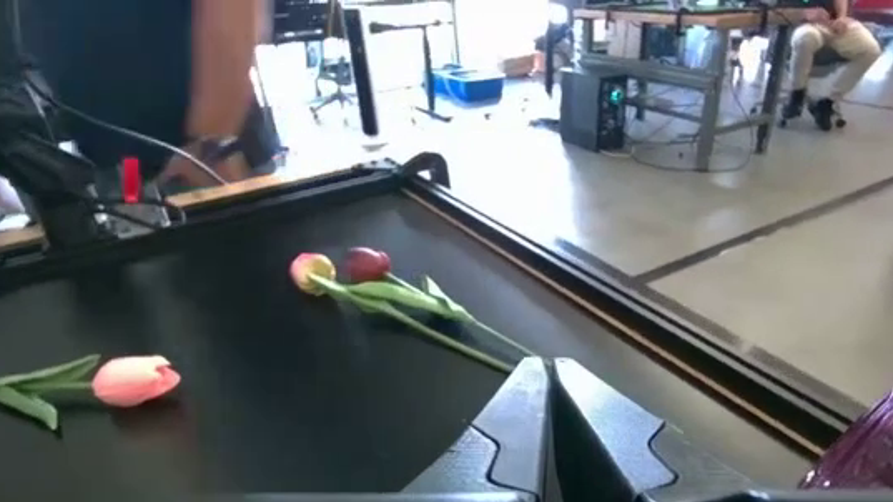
### What's nearer the camera in this picture, the vase at (870, 459) or the pink tulip at (135, 381)?
the vase

### I'm about to grab the pink tulip at (135, 381). How wide is it (millimetres)?
31 millimeters

### Calculate the distance from the green leaf at (20, 401) to the pink tulip at (135, 381). [millimetres]
88 millimeters

